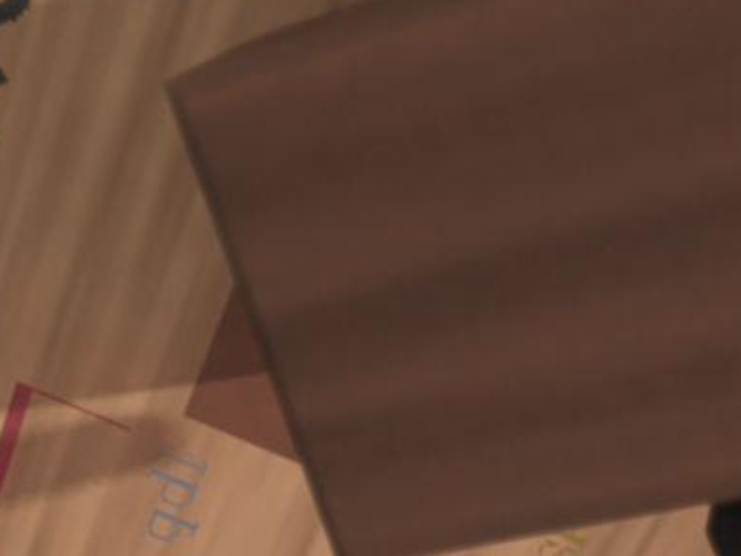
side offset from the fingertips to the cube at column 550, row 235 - right: 1.7 cm
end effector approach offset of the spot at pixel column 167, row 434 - 3.8 cm
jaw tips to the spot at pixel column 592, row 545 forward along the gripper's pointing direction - 3.0 cm
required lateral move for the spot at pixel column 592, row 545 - right
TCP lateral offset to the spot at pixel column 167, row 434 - left: 2.1 cm
